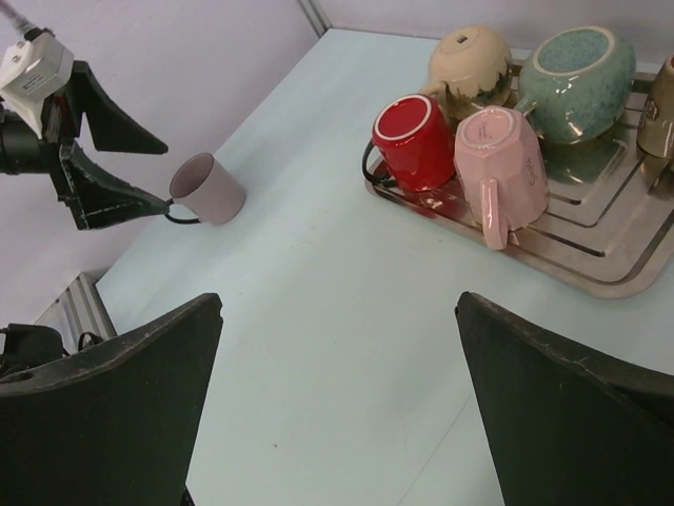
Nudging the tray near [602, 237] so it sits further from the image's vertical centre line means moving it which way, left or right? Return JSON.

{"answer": "right"}

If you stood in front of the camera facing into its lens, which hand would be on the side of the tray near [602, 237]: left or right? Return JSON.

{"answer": "left"}

